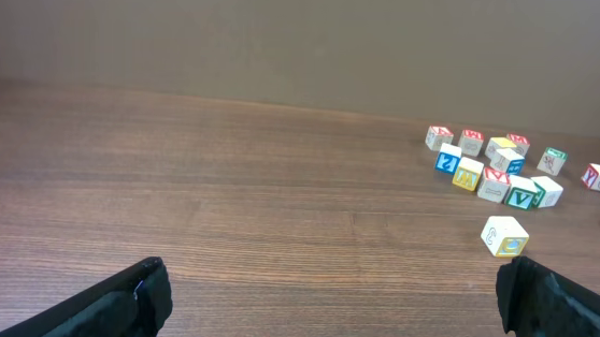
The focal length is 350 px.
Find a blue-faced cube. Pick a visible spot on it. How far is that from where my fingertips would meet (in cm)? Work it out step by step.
Where the fingertips would meet: pixel (336, 275), depth ≈ 9.5 cm
Blue-faced cube: pixel (450, 151), depth ≈ 49.1 cm
Forward = object depth − fingertip depth = 49.1 − 9.5 = 39.6 cm
Right of the fingertips ≈ 15.6 cm
Down from the fingertips ≈ -3.4 cm
Straight-line distance = √(forward² + right² + down²) = √(39.6² + 15.6² + (-3.4)²) = 42.7 cm
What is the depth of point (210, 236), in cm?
32.9
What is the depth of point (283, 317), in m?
0.269
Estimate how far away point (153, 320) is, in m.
0.087
